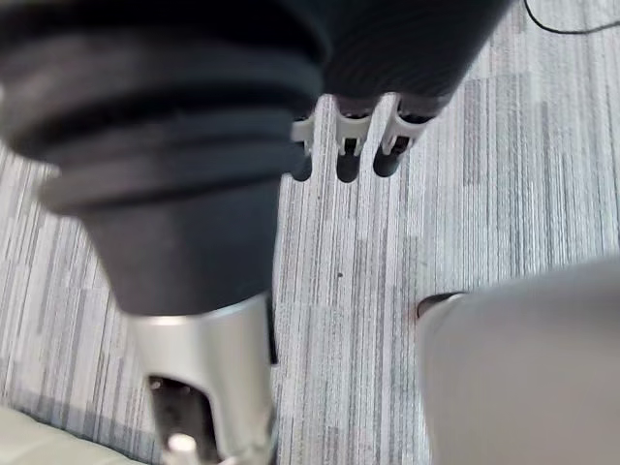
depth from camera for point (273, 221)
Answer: 6cm
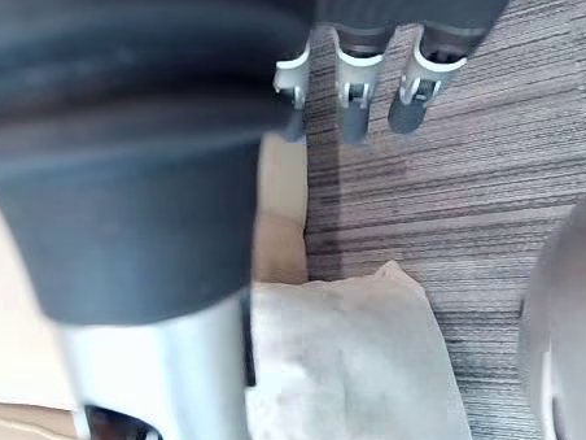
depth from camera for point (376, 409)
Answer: 29cm
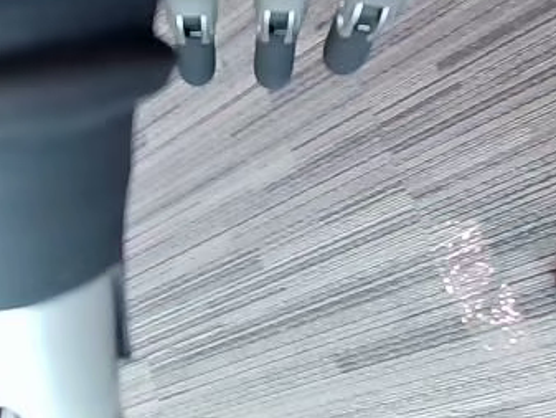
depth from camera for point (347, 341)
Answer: 67cm
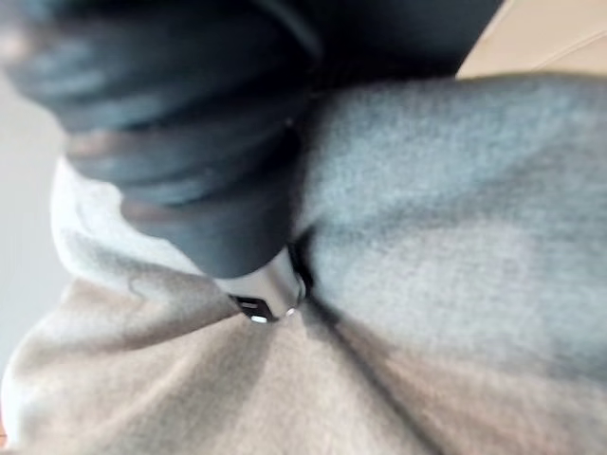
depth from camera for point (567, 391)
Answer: 6cm
